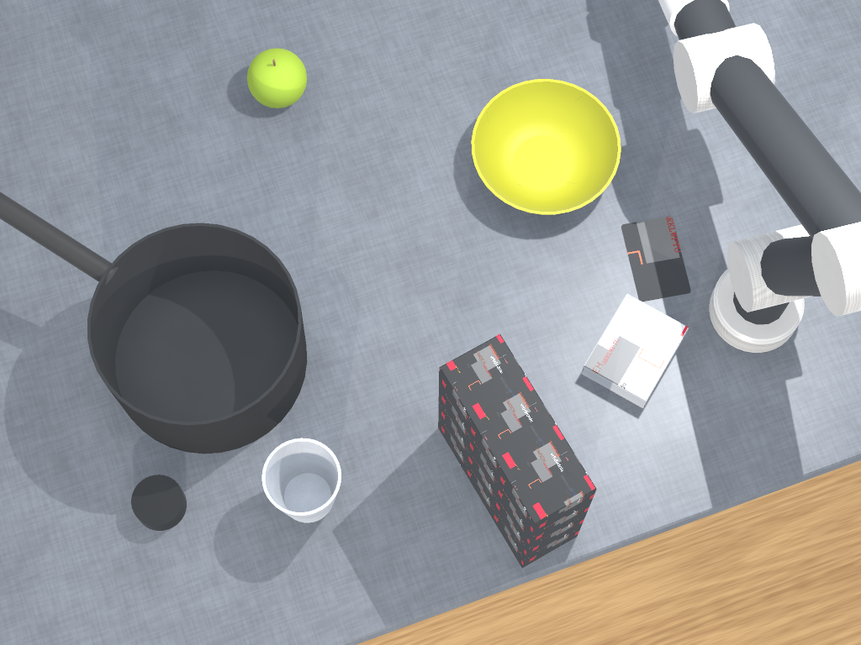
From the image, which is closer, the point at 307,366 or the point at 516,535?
the point at 516,535

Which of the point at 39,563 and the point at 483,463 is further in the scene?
the point at 39,563

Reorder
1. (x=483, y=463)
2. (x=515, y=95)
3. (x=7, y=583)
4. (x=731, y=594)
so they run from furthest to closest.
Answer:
1. (x=731, y=594)
2. (x=515, y=95)
3. (x=7, y=583)
4. (x=483, y=463)

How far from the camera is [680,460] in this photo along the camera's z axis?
1600 mm

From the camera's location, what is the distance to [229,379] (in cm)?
162.3

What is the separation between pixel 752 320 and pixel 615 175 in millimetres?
218

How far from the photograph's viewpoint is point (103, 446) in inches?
63.16

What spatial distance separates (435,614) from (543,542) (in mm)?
149

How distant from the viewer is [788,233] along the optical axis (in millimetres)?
1516

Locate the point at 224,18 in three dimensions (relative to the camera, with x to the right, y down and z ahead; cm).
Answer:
(-22.2, -32.8, 176.1)

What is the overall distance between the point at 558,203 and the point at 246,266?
32.4 cm

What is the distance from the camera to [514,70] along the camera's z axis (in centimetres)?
174.0

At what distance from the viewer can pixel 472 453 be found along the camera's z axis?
1491 millimetres

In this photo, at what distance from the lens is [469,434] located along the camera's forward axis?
1454 mm

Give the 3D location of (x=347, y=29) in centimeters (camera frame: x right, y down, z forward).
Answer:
(-8.9, -31.5, 175.6)

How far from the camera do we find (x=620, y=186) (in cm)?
169.6

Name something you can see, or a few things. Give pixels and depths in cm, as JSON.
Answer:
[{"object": "pot", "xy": [189, 330], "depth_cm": 164.0}, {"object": "bowl", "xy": [546, 146], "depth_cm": 170.6}]

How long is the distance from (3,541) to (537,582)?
1.098 metres
